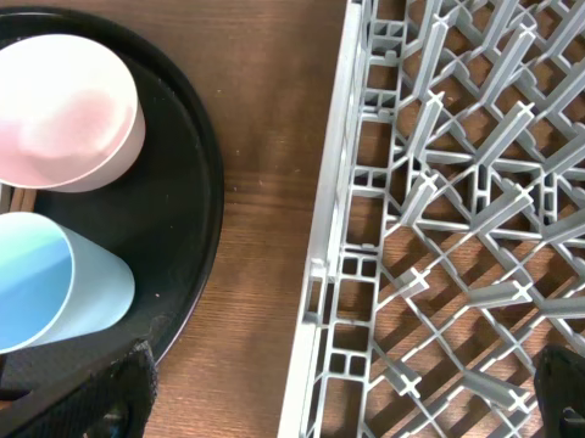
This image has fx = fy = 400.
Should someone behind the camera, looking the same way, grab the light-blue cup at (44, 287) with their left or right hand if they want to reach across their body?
right
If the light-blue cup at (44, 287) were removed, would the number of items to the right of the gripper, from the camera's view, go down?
no
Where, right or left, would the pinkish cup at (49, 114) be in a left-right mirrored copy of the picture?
right
